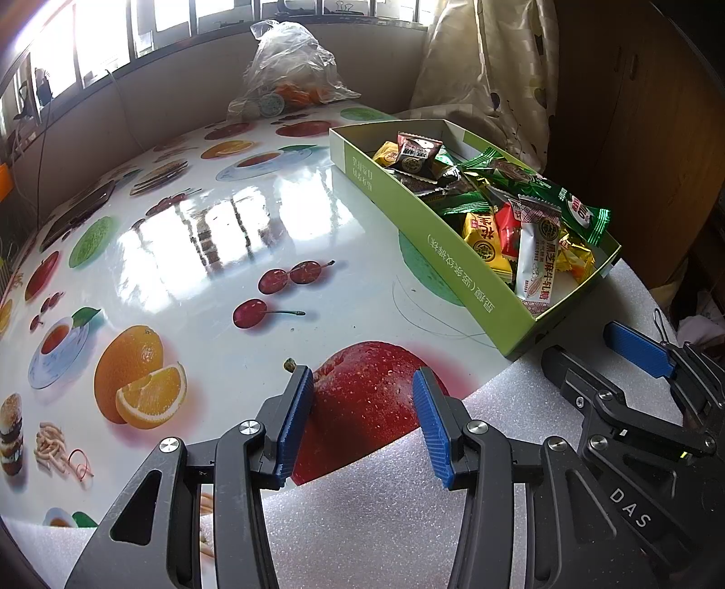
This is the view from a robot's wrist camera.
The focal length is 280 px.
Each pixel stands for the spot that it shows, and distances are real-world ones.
A straight line from pixel [198, 170] to pixel [171, 365] would be 26.3 cm long.
Pixel [303, 345] sits 13.7 cm from the camera.
Seen from the camera, pixel [444, 346] lies at a depth of 13.8 cm.
Between pixel [333, 229] and pixel [458, 411], the distance is 14.7 cm.
Pixel [333, 229] appears at a camera distance of 19.0 cm.
The depth of pixel [458, 411] is 8.5 cm.
Seen from the camera, pixel [198, 170] lies at a depth of 27.1 cm.
